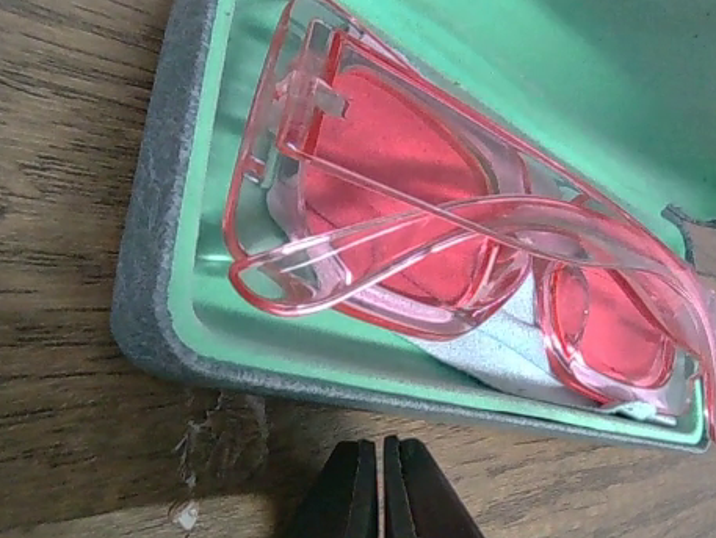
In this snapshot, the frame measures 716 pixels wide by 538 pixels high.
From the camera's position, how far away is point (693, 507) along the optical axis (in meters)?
0.190

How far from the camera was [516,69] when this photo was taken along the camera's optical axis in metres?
0.122

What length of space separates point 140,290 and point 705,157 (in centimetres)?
13.3

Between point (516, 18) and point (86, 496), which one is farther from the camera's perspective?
point (516, 18)

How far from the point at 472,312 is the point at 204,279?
57mm

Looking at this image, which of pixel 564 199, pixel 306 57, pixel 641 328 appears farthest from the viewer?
pixel 641 328

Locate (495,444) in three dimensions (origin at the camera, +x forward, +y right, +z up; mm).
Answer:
(128, 29, -37)

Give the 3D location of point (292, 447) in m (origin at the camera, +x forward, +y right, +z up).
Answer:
(0.094, -0.010, -0.027)

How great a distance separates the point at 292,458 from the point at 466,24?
0.081m

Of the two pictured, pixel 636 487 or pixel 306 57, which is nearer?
pixel 306 57

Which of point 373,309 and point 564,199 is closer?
point 373,309

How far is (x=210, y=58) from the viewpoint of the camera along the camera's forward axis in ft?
0.243

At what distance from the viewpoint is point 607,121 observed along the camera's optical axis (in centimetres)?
13.6

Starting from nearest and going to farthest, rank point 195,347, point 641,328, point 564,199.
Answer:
point 195,347
point 564,199
point 641,328

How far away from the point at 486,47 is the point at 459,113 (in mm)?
16

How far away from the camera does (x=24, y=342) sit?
2.82 inches

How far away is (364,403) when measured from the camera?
8.6 cm

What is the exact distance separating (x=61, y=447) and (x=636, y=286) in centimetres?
11.2

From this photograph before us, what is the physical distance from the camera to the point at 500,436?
0.425ft

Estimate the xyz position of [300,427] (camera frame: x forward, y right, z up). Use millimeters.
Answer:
(96, -9, -24)

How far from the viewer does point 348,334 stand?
0.095 meters

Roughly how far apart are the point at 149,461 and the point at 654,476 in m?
0.152

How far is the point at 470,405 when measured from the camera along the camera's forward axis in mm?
98
